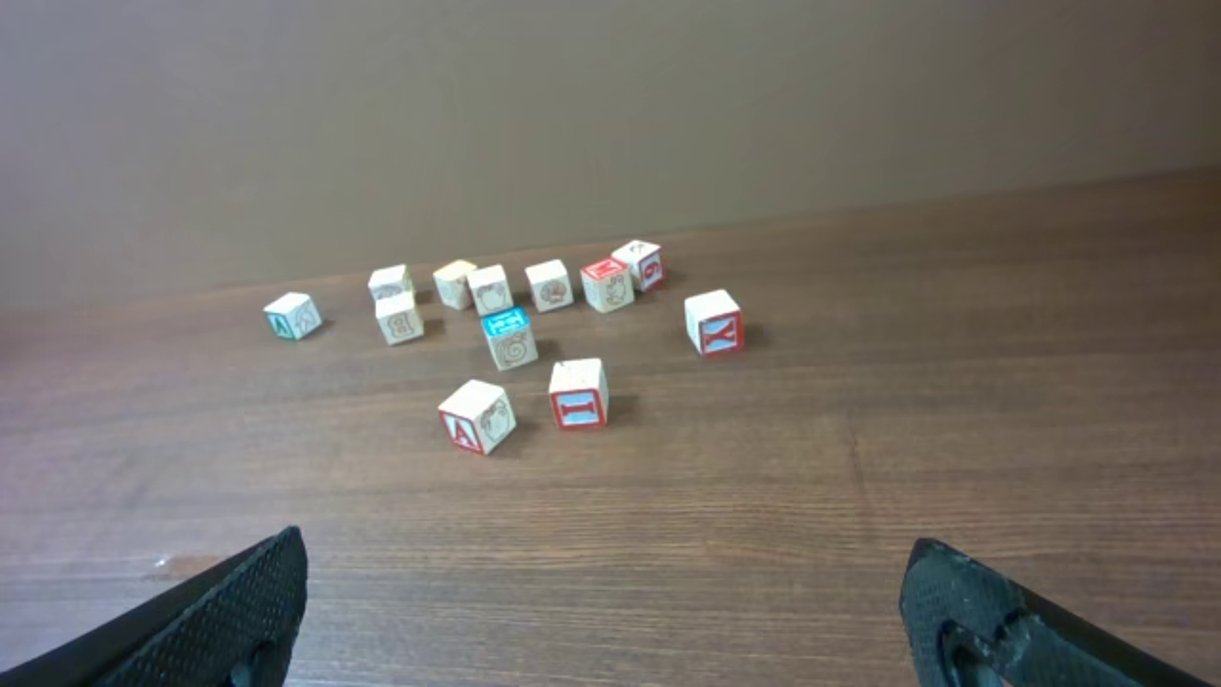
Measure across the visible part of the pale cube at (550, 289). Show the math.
True span ≈ 3.7 cm
Edges: (544, 264), (556, 308)
Apparent span = √((556 − 544)² + (308 − 264)²) = 46 px
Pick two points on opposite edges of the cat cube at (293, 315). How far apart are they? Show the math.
True span ≈ 4.2 cm
Edges: (271, 327), (313, 306)
Apparent span = √((313 − 271)² + (327 − 306)²) = 47 px
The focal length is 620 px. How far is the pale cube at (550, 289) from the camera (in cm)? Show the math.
Depth = focal length × true span ÷ apparent span = 620 × 3.7 ÷ 46 = 49.9 cm
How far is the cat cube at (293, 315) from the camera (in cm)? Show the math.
Depth = focal length × true span ÷ apparent span = 620 × 4.2 ÷ 47 = 55.4 cm
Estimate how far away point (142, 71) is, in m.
0.560
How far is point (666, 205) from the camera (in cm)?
58.4
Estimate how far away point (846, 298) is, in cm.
44.1
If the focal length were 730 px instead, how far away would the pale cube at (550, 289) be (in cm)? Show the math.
Depth = focal length × true span ÷ apparent span = 730 × 3.7 ÷ 46 = 58.7 cm
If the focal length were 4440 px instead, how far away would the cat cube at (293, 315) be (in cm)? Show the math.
Depth = focal length × true span ÷ apparent span = 4440 × 4.2 ÷ 47 = 396.8 cm
